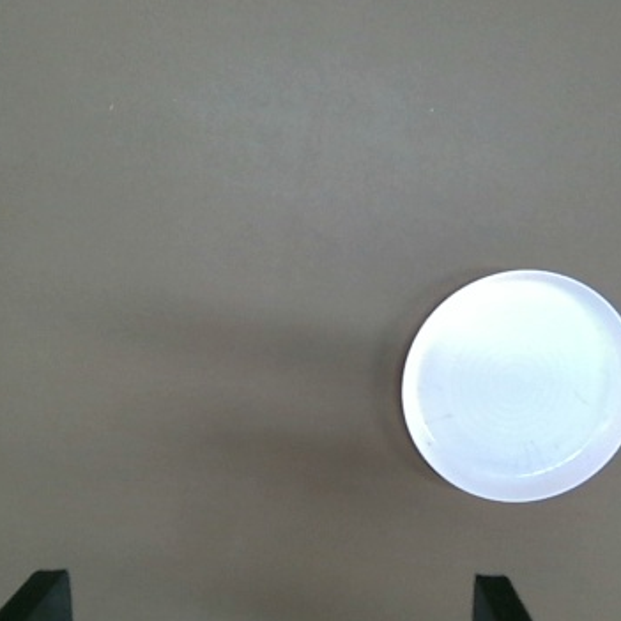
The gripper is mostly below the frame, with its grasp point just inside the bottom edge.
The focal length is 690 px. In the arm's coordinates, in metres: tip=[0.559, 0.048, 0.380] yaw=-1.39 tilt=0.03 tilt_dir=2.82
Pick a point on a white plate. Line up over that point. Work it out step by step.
White plate: at (522, 365)
Spot straight below the gripper: (314, 347)
Offset right in the picture: about 0.165 m
Offset up in the picture: about -0.016 m
Picture right, in the arm's axes = (cos(yaw), sin(yaw)) = (cos(-1.39), sin(-1.39)) = (0.180, -0.984)
Picture up, in the arm's axes = (-sin(yaw), cos(yaw)) = (0.984, 0.180)
Move = offset right * picture right + offset up * picture up = 0.165 * (0.180, -0.984) + (-0.016) * (0.984, 0.180) = (0.014, -0.165) m
Goal = tip + move = (0.559, 0.048) + (0.014, -0.165) = (0.573, -0.117) m
Length of the move = sqrt(0.014^2 + (-0.165)^2) = 0.166 m
Already lined up (within 0.02 m)? 0.166 >= 0.02, so no
